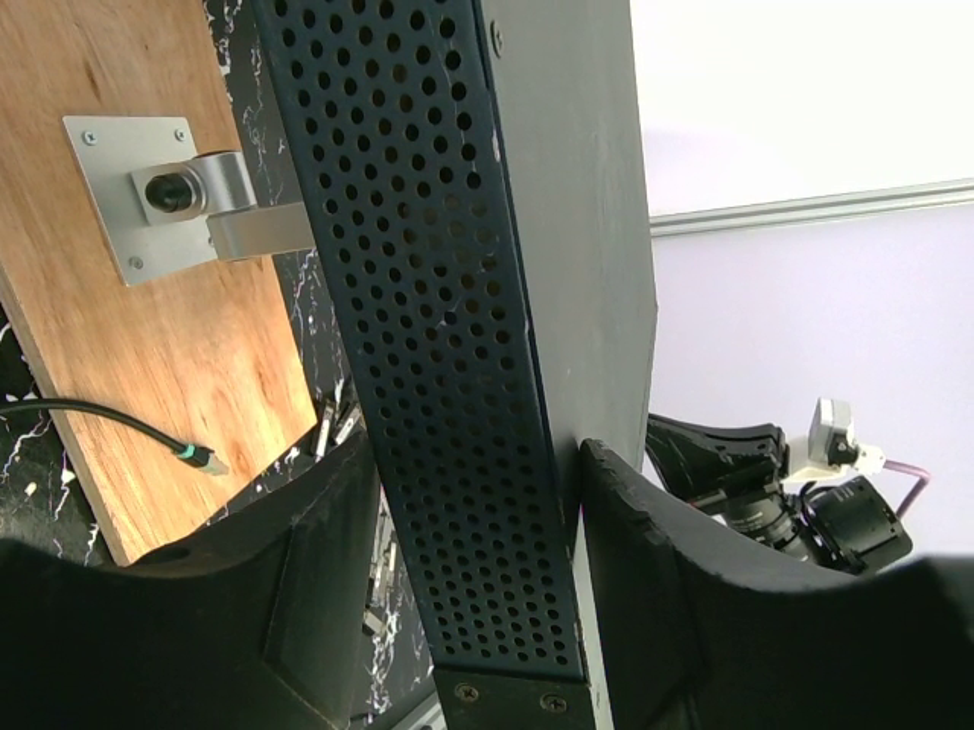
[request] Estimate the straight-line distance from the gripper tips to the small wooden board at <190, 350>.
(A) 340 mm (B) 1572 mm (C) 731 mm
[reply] A
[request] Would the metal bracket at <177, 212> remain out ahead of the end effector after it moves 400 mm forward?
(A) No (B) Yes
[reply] A
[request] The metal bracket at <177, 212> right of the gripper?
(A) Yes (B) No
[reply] B
